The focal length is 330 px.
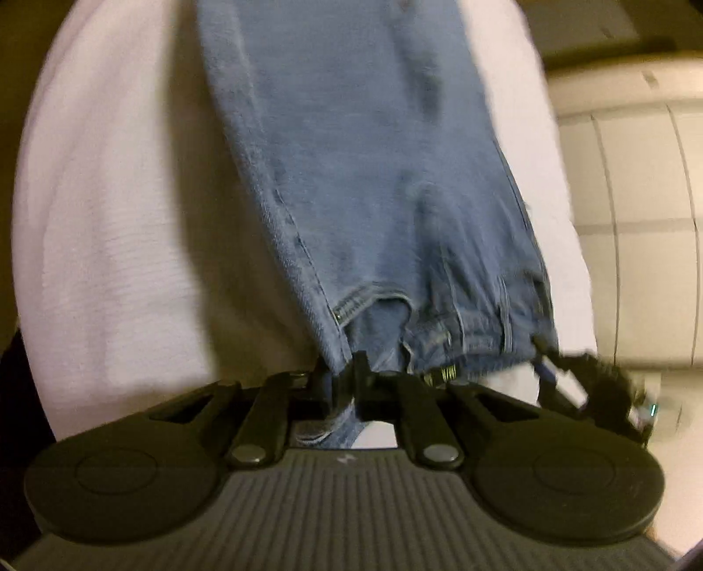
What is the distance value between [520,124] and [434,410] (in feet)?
2.754

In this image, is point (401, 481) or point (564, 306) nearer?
point (401, 481)

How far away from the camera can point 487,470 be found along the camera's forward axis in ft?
0.166

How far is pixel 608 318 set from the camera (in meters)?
1.830

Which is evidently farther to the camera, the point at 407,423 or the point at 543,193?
the point at 543,193

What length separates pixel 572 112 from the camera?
165.6cm

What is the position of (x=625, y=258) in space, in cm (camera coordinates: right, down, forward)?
(190.6, -16.9, 166.7)

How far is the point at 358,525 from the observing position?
42 mm

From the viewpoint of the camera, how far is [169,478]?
0.046 metres

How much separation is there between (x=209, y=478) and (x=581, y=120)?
8.329ft

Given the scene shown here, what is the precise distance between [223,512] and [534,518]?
51 mm

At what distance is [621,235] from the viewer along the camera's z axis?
1660 mm

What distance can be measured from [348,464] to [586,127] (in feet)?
8.210

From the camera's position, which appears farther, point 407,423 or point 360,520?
point 407,423

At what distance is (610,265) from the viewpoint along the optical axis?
1754mm

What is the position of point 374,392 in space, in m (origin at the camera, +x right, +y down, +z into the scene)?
(0.008, 0.034, 0.098)

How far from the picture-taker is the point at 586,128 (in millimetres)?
1623
